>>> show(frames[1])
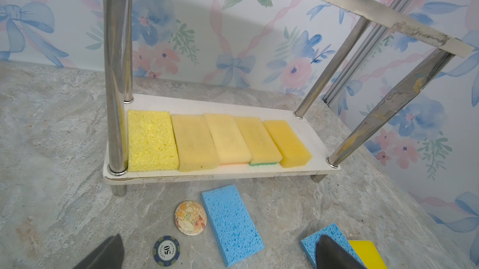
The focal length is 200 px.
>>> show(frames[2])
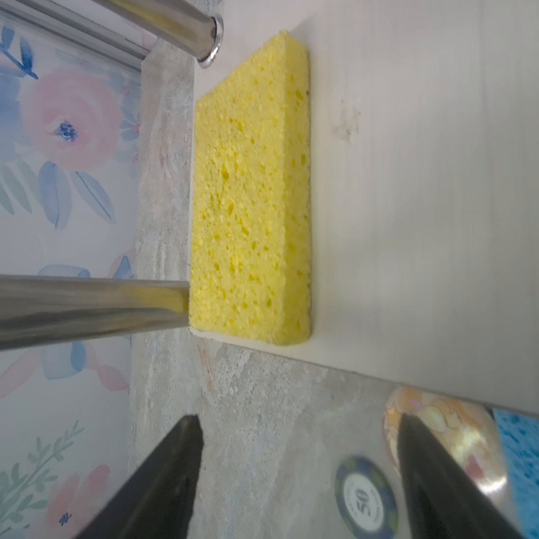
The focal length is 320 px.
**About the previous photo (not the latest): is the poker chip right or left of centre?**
Left

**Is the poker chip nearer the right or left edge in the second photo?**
Right

